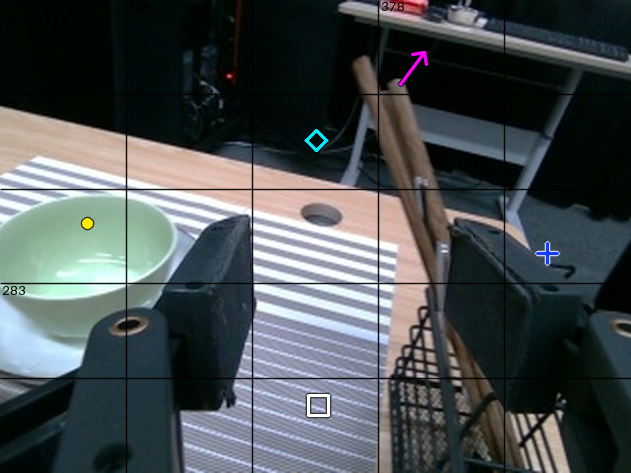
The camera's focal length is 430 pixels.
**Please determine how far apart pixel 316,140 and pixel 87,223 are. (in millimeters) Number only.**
1490

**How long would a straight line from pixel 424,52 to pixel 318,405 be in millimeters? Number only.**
1816

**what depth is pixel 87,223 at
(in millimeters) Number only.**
344

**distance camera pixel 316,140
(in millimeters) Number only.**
1771

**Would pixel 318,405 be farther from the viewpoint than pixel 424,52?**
no

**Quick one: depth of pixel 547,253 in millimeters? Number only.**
1712

